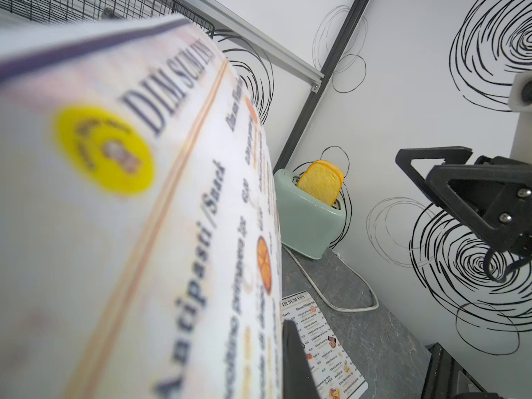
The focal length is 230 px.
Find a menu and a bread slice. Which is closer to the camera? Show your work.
Menu: pixel (339, 379), depth ≈ 43.1 cm
Bread slice: pixel (320, 182), depth ≈ 61.1 cm
Comparison: 43.1 < 61.1
Answer: menu
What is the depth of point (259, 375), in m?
0.06
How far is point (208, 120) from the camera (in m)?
0.07
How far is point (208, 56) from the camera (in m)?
0.09
